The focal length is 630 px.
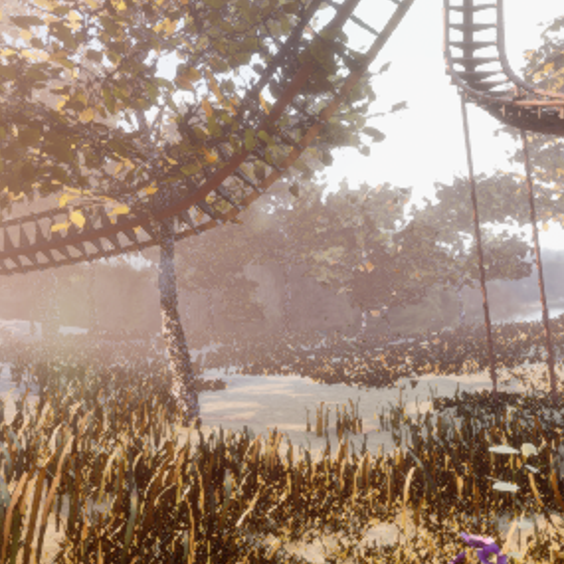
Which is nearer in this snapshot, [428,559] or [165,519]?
[165,519]

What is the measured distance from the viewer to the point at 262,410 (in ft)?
86.2

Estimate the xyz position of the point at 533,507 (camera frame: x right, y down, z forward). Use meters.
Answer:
(4.56, 4.12, 12.61)

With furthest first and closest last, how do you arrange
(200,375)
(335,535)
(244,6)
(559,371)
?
(200,375) > (559,371) > (244,6) > (335,535)

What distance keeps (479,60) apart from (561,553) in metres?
20.8

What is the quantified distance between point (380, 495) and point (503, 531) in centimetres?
240

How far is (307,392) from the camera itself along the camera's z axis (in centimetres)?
3077

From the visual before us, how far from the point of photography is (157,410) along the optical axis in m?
18.3

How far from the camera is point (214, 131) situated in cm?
1650

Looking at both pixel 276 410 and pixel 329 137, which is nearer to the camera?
pixel 329 137

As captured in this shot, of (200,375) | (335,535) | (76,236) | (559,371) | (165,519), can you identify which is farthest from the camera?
(200,375)

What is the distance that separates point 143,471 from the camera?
34.8 ft

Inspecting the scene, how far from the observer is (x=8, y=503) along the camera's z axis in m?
6.74

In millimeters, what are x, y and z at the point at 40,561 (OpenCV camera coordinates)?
(-2827, 3198, 7295)

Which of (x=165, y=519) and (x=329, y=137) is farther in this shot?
(x=329, y=137)

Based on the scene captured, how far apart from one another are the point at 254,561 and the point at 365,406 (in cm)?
1872

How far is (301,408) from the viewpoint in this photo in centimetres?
2644

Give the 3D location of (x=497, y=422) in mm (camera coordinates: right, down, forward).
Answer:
(5753, 3746, 18300)

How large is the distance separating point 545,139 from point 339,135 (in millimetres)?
64523

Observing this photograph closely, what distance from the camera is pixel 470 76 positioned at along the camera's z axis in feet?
85.1

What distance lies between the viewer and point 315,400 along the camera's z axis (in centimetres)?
2819

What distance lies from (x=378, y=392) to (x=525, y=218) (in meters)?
52.9

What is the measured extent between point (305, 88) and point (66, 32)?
282 inches
